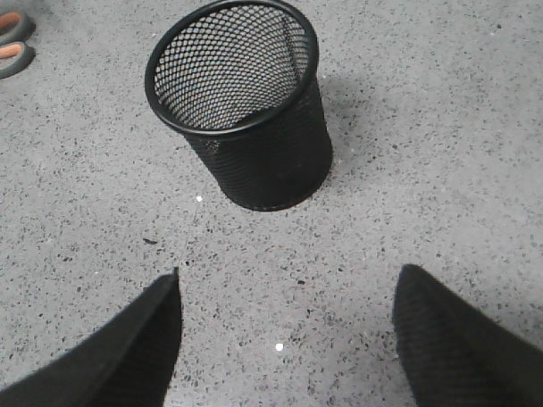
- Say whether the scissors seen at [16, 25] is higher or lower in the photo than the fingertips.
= higher
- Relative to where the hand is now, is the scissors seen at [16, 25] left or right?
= left
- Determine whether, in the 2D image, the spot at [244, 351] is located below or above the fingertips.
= below
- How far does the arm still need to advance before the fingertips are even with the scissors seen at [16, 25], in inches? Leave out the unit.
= 13.6
